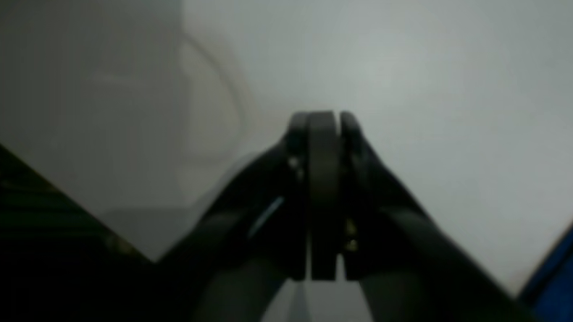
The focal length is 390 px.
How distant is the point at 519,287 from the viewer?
134 millimetres

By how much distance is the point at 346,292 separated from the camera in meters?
0.149

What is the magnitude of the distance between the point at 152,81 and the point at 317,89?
8.0 cm

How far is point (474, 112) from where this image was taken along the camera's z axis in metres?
0.150

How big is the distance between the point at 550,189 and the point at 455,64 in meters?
0.060

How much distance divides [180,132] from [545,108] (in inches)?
6.02

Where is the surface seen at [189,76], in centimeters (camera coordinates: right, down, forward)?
(-4.5, -3.9, 18.8)

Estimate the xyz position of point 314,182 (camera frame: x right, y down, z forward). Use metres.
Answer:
(0.007, 0.005, 0.094)

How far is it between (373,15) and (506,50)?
57 millimetres

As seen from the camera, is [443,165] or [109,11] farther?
[109,11]

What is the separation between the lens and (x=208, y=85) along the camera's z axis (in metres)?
0.184

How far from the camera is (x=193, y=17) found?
0.194m

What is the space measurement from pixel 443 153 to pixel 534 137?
0.034 m

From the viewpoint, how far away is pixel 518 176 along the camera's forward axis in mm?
141

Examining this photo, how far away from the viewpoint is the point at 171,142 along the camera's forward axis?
18.4 cm

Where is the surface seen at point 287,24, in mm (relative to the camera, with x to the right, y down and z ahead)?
(1, -62, 179)

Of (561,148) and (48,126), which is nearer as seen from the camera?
(561,148)

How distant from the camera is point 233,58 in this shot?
183 mm

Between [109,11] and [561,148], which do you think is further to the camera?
[109,11]

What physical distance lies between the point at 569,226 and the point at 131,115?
0.621ft

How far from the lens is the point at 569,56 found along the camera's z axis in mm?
144
